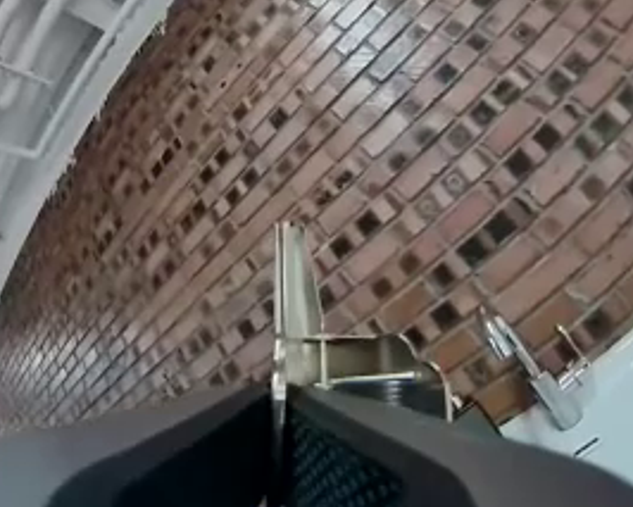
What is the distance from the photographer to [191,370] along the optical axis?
0.95 metres

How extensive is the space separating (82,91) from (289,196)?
44.72 inches

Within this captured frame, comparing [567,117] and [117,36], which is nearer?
[567,117]

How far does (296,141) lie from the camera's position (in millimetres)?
829

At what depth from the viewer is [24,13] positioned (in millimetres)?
995

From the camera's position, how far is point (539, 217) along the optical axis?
23.64 inches

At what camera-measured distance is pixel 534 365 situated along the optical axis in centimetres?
55.1

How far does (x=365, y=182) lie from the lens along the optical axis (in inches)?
29.55

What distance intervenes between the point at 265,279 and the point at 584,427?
70.2 centimetres

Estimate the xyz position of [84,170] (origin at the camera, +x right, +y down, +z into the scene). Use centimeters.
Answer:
(-96.6, -33.2, 128.7)

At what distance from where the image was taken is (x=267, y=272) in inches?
33.53

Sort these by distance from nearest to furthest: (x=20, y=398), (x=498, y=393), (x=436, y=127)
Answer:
1. (x=498, y=393)
2. (x=436, y=127)
3. (x=20, y=398)

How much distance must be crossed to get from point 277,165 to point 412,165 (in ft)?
1.08

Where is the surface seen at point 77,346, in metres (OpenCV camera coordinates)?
(-0.935, 0.393, 1.241)

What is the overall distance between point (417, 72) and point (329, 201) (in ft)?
1.11

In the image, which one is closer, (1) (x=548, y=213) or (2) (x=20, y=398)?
(1) (x=548, y=213)

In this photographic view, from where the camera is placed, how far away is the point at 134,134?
3.715 feet

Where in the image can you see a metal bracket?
[358, 365]
